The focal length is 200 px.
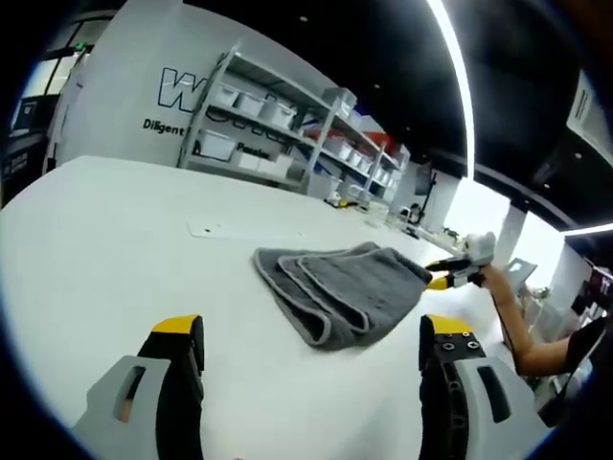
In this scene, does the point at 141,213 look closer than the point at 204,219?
Yes

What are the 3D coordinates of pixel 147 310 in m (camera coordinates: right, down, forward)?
(-0.143, 0.071, 0.125)

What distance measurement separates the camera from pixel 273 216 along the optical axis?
0.555m

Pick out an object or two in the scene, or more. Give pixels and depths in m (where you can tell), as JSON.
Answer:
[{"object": "grey folded towel", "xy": [340, 287], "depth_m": 0.271}, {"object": "white table", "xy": [114, 240]}, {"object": "flat pale strip", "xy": [230, 230], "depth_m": 0.357}]

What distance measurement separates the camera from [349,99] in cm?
250.1

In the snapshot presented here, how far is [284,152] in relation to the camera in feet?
9.679

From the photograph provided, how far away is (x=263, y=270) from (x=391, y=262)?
0.909 feet

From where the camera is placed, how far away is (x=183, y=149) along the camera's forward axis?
1906mm

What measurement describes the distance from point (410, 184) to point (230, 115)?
5.299 m

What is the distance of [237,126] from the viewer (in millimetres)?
2267

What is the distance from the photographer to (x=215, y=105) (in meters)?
1.506

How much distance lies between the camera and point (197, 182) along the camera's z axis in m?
0.606

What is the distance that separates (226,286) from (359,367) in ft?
0.551

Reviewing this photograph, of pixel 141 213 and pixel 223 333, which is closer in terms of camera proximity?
pixel 223 333

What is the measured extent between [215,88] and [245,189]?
4.638 feet

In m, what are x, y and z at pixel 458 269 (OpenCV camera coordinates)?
(0.366, 0.099, 0.399)

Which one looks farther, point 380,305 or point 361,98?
point 361,98

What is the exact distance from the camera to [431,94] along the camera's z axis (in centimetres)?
226.4
